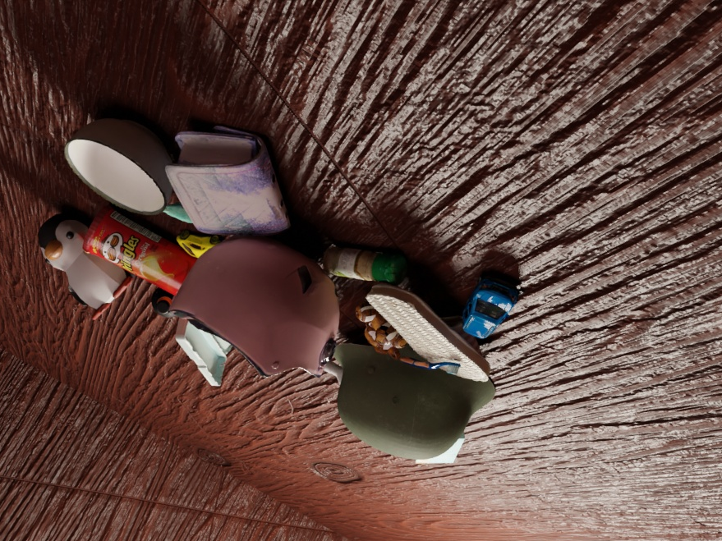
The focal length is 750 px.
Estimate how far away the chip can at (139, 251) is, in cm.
126.2
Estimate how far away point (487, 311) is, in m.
0.923
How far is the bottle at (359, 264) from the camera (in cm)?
99.6
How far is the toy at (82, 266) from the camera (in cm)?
138.1
